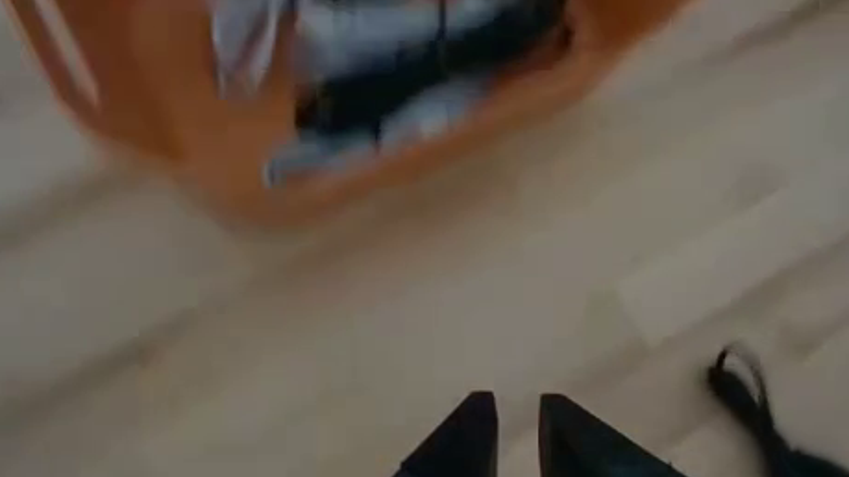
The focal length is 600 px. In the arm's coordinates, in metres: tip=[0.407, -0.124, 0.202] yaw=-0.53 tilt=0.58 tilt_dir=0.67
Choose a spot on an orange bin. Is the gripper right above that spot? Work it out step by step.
Orange bin: pixel (117, 34)
Spot straight below the gripper: (395, 430)
Gap right in the picture: about -0.143 m
Gap up in the picture: about 0.189 m
Picture right, in the arm's axes = (cos(yaw), sin(yaw)) = (cos(-0.53), sin(-0.53)) = (0.863, -0.506)
Picture up, in the arm's axes = (-sin(yaw), cos(yaw)) = (0.506, 0.863)
Move = gap right * picture right + gap up * picture up = -0.143 * (0.863, -0.506) + 0.189 * (0.506, 0.863) = (-0.028, 0.235) m
Target = tip + move = (0.407, -0.124) + (-0.028, 0.235) = (0.379, 0.111) m
Distance to move = sqrt((-0.028)^2 + 0.235^2) = 0.237 m
Lined up (within 0.02 m)? 0.237 >= 0.02, so no
